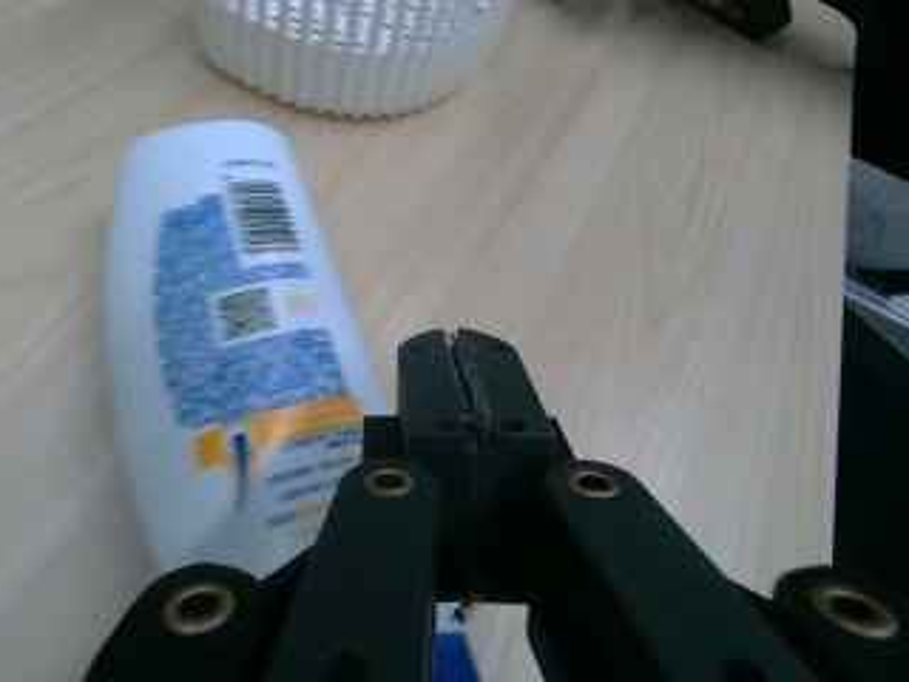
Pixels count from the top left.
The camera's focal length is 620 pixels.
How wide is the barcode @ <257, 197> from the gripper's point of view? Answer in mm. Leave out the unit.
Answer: 14
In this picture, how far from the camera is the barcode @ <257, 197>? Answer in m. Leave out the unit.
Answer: 0.161
